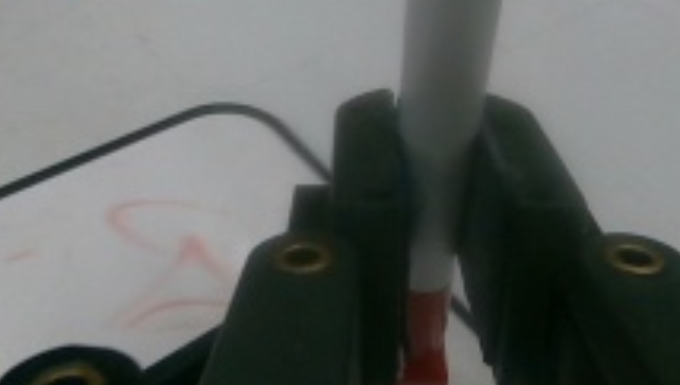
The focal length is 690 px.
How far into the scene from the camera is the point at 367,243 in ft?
0.261

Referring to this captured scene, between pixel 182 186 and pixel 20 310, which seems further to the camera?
pixel 182 186

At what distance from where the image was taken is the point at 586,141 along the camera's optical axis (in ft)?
0.659

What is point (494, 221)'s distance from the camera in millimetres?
83

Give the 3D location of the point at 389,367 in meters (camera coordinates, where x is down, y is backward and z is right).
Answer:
(0.020, -0.082, 0.006)

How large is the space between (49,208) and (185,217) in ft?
0.103

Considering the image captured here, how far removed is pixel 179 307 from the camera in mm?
150

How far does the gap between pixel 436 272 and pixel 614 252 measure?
0.034m

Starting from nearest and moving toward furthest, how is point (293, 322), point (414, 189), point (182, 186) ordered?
point (293, 322)
point (414, 189)
point (182, 186)

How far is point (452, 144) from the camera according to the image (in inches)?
3.51

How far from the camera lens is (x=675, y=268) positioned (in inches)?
2.74

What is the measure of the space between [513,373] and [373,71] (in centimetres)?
14.3

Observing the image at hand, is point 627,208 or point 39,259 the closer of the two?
point 39,259

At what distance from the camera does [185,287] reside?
153mm

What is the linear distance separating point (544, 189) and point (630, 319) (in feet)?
0.065

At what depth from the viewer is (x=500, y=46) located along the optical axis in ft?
0.745

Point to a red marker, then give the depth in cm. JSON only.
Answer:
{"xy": [462, 23], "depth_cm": 7.7}

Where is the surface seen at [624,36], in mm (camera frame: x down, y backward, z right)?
(-55, -238, 101)
